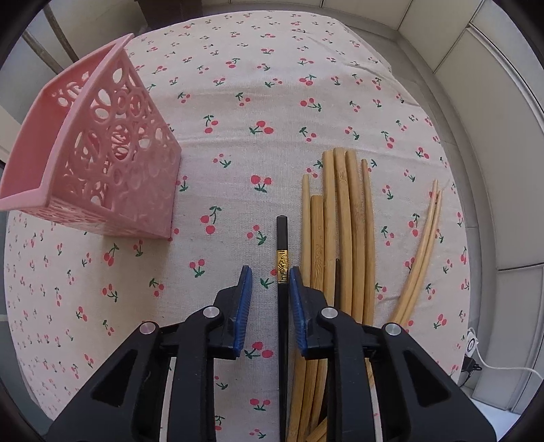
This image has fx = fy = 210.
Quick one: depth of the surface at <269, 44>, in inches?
Maybe 7.4 inches.
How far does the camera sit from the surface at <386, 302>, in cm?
It's roughly 13.9 centimetres from the lens.
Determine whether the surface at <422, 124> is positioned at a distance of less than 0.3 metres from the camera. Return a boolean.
true
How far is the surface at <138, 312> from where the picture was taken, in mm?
Depth: 127 millimetres.
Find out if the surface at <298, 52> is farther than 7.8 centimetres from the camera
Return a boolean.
true
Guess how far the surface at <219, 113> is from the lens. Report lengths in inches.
Close to 6.5 inches.
